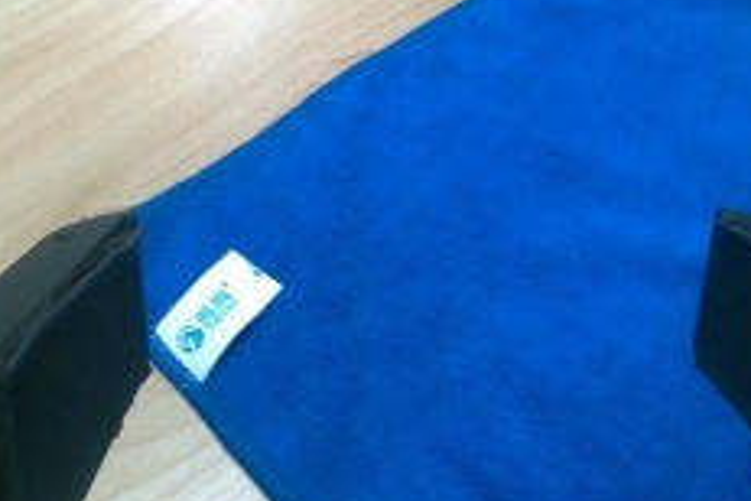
Question: Check the length of the white tag at (232, 294).
a) 13 mm b) 56 mm c) 35 mm d) 21 mm
Answer: c

Question: Could you tell me the width of the white tag at (232, 294)?
a) 39 mm b) 19 mm
Answer: b

Question: How far is the white tag at (232, 294) from me, looking through this camera?
a) 208 mm b) 134 mm
Answer: a

Question: How much distance separates the camera from the blue cloth at (466, 411)?
a) 191 mm b) 308 mm c) 118 mm d) 73 mm
Answer: a

